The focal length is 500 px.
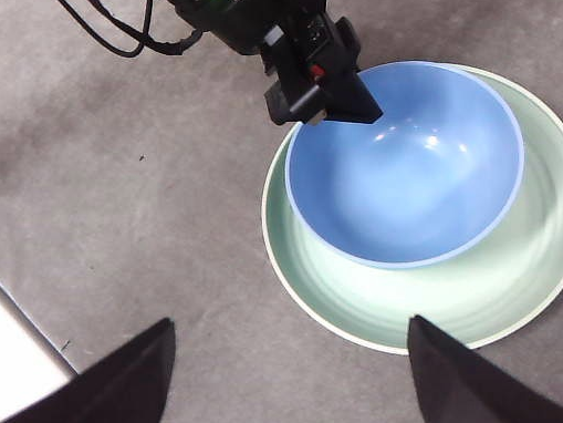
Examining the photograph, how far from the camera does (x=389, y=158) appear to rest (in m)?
0.354

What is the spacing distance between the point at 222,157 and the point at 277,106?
0.427 feet

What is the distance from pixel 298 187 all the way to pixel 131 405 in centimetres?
22.7

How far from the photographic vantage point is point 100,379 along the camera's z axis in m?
0.091

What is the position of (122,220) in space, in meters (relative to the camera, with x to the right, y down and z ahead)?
(-0.128, 0.008, 0.402)

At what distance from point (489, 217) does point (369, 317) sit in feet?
0.307

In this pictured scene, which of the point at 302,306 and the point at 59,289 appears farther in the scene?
the point at 59,289

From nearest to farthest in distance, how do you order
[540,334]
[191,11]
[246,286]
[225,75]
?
[191,11]
[540,334]
[246,286]
[225,75]

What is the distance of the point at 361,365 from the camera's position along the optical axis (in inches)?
12.13

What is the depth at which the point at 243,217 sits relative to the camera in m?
0.373

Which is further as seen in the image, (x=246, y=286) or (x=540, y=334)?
(x=246, y=286)

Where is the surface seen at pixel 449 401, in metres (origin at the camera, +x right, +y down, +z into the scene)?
(0.032, 0.036, 0.095)

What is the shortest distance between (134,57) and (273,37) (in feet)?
0.851

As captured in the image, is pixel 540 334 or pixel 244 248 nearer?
pixel 540 334

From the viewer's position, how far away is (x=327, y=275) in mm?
331

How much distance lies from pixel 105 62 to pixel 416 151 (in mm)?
309

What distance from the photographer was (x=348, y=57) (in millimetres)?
259

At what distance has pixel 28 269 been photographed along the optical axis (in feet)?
1.343

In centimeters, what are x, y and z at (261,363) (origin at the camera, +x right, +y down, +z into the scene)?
(-1.3, 9.9, 32.6)

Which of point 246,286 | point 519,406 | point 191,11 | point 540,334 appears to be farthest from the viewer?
point 246,286

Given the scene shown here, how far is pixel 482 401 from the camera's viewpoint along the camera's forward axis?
0.269 feet

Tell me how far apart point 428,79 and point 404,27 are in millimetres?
103

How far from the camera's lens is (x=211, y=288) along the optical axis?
1.172ft
